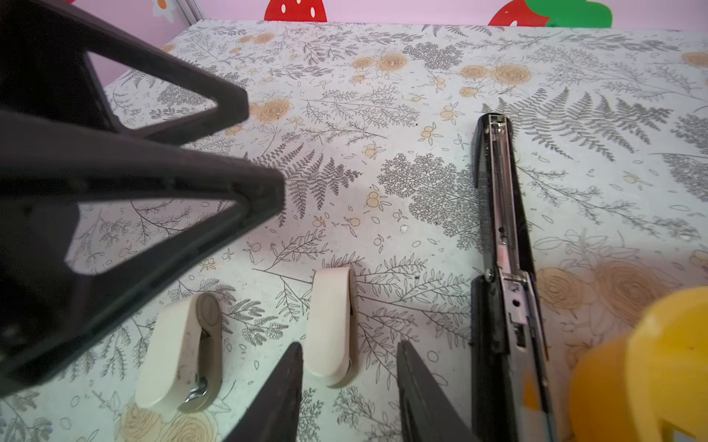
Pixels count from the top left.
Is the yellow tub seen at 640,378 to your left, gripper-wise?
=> no
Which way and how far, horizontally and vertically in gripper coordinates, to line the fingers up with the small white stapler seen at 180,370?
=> left: 9.3 cm / down: 4.7 cm
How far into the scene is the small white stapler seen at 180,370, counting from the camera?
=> 13.8 cm
